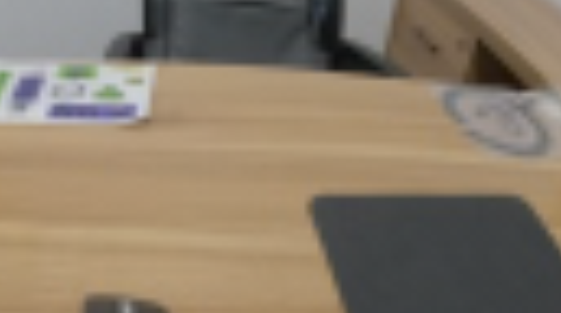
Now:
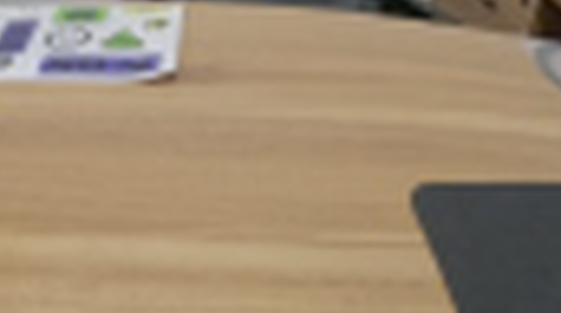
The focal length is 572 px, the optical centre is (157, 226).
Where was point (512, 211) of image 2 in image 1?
[387, 213]
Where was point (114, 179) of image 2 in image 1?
[104, 191]
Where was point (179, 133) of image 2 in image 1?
[149, 162]
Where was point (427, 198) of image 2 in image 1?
[319, 206]
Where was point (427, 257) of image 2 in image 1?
[315, 243]
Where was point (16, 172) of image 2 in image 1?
[36, 186]
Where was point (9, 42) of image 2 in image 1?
[24, 91]
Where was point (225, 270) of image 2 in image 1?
[175, 247]
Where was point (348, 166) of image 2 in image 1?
[266, 183]
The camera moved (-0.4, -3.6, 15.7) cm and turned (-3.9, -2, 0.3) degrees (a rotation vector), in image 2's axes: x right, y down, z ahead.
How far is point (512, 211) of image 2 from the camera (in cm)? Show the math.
Match in image 1: (387, 213)
Lens distortion: too large to triangulate
Depth by eye ≈ 31.2 cm
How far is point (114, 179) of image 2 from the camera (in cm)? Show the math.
Match in image 1: (104, 191)
Lens distortion: small
Without the rotation = (104, 191) rotated by (3.9, 2, -0.3) degrees = (124, 152)
Parallax in y = 152 - 179 = -27 px
Pixels from centre = 152 - 226 = -74 px
Depth = (focal length · move down - pixels from centre · move ahead) / parallax = (572 · (-3.6) - (-74) · 15.7) / (-27) = (-2059.2 - (-1161.8)) / (-27) = -897.4 / (-27) = 33.2 cm
